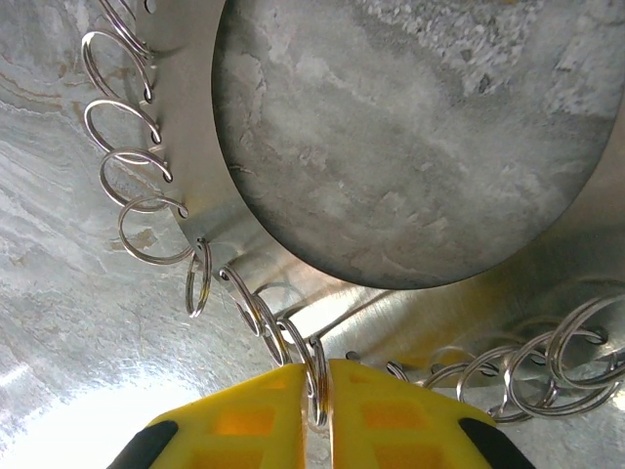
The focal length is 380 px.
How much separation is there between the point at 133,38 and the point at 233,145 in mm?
44

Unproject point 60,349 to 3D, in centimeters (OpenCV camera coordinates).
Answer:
(-12.0, 5.4, 17.8)

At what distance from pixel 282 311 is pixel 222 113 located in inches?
2.29

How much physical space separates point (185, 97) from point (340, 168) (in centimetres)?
5.0

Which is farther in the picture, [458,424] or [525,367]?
[525,367]

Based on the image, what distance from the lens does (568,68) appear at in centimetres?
6.9

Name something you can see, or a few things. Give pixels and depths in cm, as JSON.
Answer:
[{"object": "metal disc", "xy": [190, 118], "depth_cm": 10.7}]

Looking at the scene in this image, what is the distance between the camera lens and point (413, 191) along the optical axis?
0.286 ft

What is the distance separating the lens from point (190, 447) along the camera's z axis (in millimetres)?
58

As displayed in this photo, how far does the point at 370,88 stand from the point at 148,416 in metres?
0.159

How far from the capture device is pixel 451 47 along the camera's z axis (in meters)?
0.076

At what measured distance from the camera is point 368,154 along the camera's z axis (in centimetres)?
8.9

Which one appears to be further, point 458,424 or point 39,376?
point 39,376

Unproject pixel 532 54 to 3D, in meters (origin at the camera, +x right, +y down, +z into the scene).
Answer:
(0.041, -0.034, 0.071)

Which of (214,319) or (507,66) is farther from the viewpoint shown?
(214,319)

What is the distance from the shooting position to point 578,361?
8.1 centimetres

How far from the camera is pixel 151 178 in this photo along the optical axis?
121mm

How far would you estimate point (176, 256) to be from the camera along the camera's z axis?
123mm
